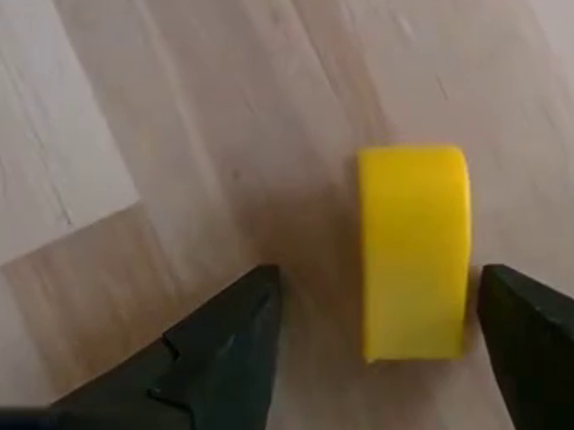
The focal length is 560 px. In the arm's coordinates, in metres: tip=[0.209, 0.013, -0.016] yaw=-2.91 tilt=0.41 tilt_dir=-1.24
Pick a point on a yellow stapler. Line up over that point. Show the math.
Yellow stapler: at (415, 252)
Spot straight below the gripper: (390, 283)
Error right in the image ≈ 0.003 m
Error up in the image ≈ 0.008 m
Image right, in the arm's axes = (cos(yaw), sin(yaw)) = (cos(-2.91), sin(-2.91)) = (-0.973, -0.230)
Image up, in the arm's axes = (-sin(yaw), cos(yaw)) = (0.230, -0.973)
Move = error right × image right + error up × image up = 0.003 × (-0.973, -0.230) + 0.008 × (0.230, -0.973) = (-0.001, -0.008) m
New position = tip + move = (0.209, 0.013) + (-0.001, -0.008) = (0.208, 0.005) m
Distance to move = √((-0.001)² + (-0.008)²) = 0.008 m
Lined up to begin with (within 0.02 m)? 0.008 < 0.02, so yes
